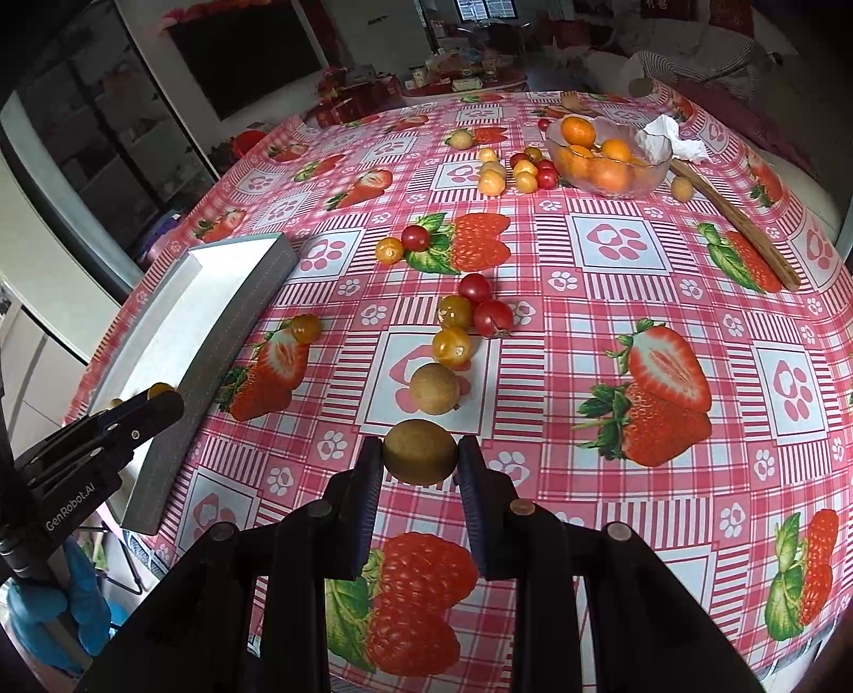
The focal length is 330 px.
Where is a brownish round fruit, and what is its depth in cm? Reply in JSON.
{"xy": [420, 451], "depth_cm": 10.7}
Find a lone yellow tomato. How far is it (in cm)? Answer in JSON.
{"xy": [306, 328], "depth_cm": 21.3}
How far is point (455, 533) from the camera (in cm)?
13.7
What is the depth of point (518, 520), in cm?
7.0
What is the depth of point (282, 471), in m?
0.177
